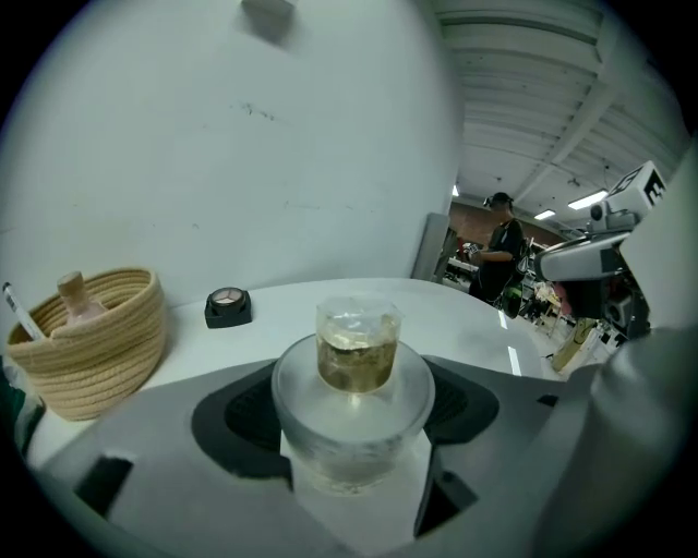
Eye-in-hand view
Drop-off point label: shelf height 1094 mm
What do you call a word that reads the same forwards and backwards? A palindrome
Between point (449, 233) and point (218, 274), which is at greater depth? Point (449, 233)
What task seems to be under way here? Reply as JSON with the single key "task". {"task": "handling a clear cup and a small see-through container with a gripper"}
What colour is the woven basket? The woven basket is tan.
Along the viewing direction, how far away is point (252, 156) (m)? Round it. Approximately 0.21 m
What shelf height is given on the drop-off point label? 1094 mm
camera distance: point (348, 191) less than the point @ (230, 310)? Nope
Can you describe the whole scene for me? A gripper is over a white table, with a clear, frosted-looking cup and a smaller see-through container with a gold-brown band in front of it. A woven basket and a small dark object sit near a white wall or panel on the left. On the right, a person in dark clothes stands in a cluttered workshop-like room, with part of a robot arm or similar machine nearby.
